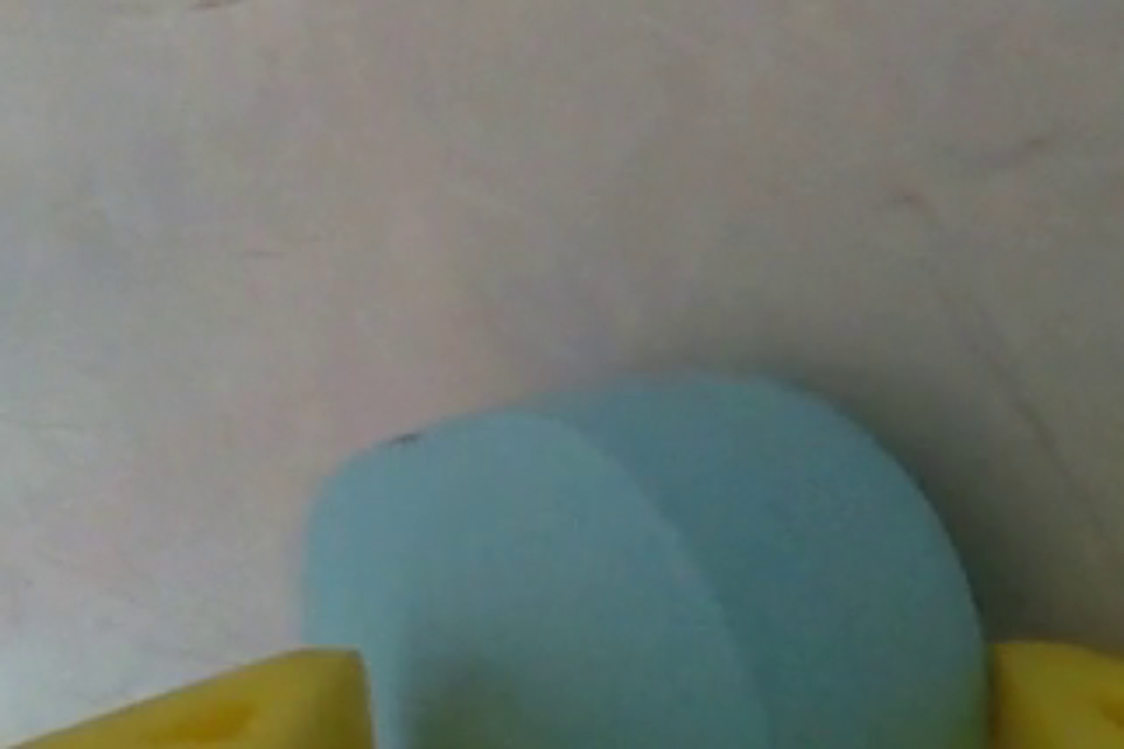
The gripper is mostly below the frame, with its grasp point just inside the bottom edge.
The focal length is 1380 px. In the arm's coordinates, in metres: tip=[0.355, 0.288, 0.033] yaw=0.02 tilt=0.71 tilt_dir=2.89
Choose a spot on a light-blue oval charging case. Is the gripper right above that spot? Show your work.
Light-blue oval charging case: at (649, 701)
Going straight down, the gripper lands at: (670, 719)
Offset right in the picture ≈ 0.006 m
Offset up in the picture ≈ 0.009 m
Picture right, in the arm's axes = (cos(yaw), sin(yaw)) = (cos(0.02), sin(0.02)) = (1.000, 0.020)
Picture up, in the arm's axes = (-sin(yaw), cos(yaw)) = (-0.020, 1.000)
Move = offset right * picture right + offset up * picture up = 0.006 * (1.000, 0.020) + 0.009 * (-0.020, 1.000) = (0.006, 0.009) m
Goal = tip + move = (0.355, 0.288) + (0.006, 0.009) = (0.361, 0.297) m
Distance to move = sqrt(0.006^2 + 0.009^2) = 0.011 m
Lined up (within 0.02 m)? 0.011 < 0.02, so yes
